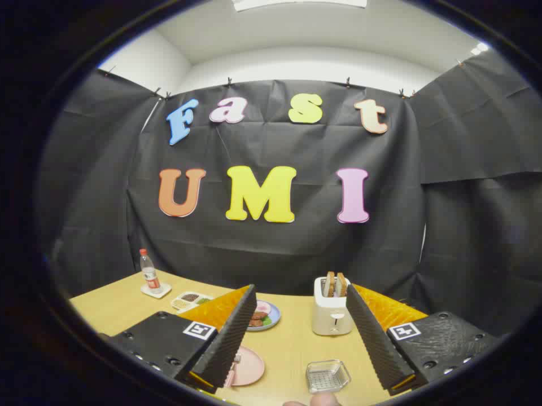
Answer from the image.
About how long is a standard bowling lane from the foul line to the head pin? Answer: It's about 60 feet, or a little over 18 metres.
Depth comparison between the surface at (309, 76) and the surface at (425, 217): which is farther? Answer: The surface at (309, 76).
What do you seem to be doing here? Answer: It looks like a tabletop task with breakfast things, perhaps handling the toast or the dishes, though the exact step isn't clear.
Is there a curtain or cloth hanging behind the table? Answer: Yes, a black cloth hangs behind the table.
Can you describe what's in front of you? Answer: I see a light wooden table with a white toaster holding bread, a bottle, a few plates and a small clear container on it. Behind it hangs a black cloth with big colourful letters, and my two gripper fingers reach in from the sides.
